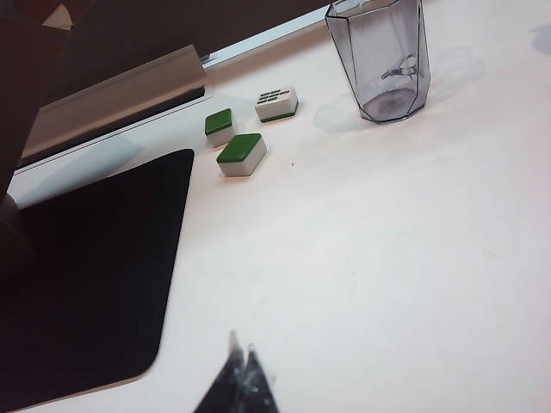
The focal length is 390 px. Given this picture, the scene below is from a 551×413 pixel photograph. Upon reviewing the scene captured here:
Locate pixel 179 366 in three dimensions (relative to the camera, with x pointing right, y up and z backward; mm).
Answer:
(-62, -99, -241)

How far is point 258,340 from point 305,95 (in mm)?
327

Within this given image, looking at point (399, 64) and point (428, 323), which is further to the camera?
point (399, 64)

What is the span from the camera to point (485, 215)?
248 millimetres

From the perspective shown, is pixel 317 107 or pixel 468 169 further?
pixel 317 107

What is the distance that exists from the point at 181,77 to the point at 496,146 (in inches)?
20.94

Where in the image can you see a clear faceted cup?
(380, 56)

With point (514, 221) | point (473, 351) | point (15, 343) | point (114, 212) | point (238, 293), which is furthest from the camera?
point (114, 212)

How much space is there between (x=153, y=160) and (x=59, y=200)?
128mm

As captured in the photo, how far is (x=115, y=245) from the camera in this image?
1.196 ft

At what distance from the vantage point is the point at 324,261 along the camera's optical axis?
10.42 inches

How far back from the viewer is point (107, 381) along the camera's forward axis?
0.25m

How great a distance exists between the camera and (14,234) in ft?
1.23

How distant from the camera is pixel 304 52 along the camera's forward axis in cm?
59.1

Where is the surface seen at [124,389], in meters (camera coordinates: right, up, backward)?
(-0.096, -0.114, -0.243)

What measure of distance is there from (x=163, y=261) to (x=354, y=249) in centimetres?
15.8

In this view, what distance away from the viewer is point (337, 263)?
0.26 m

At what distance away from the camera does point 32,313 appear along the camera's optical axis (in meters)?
0.33
